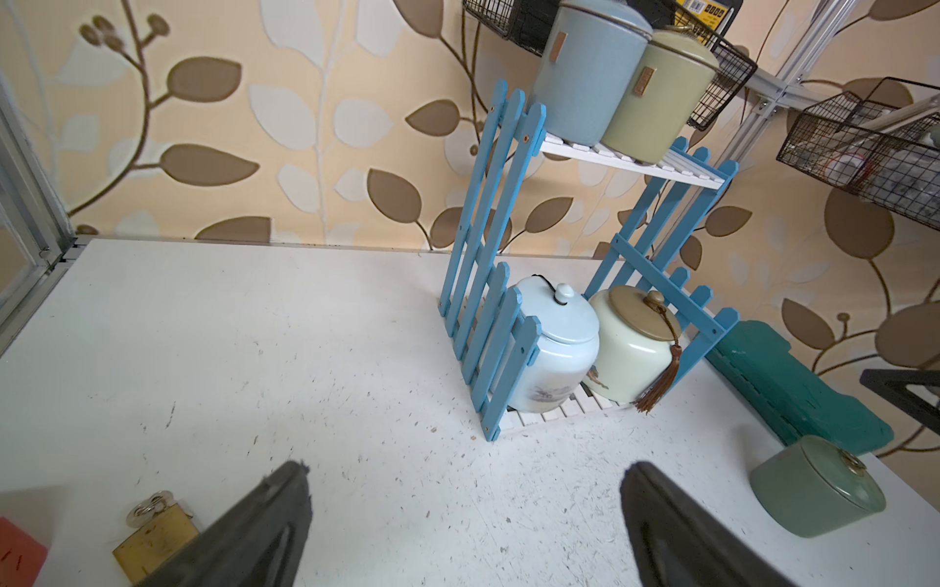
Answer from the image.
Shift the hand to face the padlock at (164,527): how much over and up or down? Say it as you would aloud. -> Left: twenty-two centimetres / down: sixteen centimetres.
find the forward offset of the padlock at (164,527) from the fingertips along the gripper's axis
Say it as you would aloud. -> Seven centimetres.
